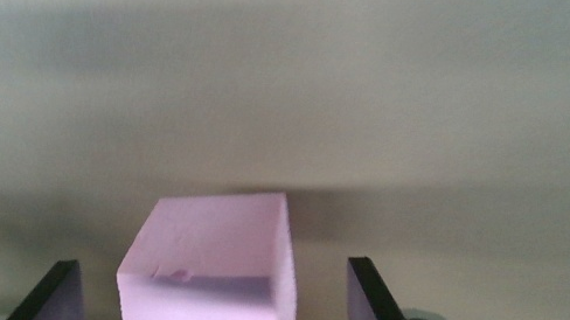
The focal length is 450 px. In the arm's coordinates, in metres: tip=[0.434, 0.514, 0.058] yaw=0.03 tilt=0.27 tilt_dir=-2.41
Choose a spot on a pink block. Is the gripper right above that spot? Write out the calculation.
Pink block: pixel (204, 276)
Where the gripper would land: (216, 264)
Offset right in the image ≈ -0.001 m
Offset up in the image ≈ 0.002 m
Image right, in the arm's axes = (cos(yaw), sin(yaw)) = (cos(0.03), sin(0.03)) = (1.000, 0.030)
Image up, in the arm's axes = (-sin(yaw), cos(yaw)) = (-0.030, 1.000)
Move = offset right × image right + offset up × image up = -0.001 × (1.000, 0.030) + 0.002 × (-0.030, 1.000) = (-0.001, 0.002) m
New position = tip + move = (0.434, 0.514) + (-0.001, 0.002) = (0.433, 0.516) m
Length of the move = √((-0.001)² + 0.002²) = 0.002 m
Lined up (within 0.02 m)? 0.002 < 0.02, so yes
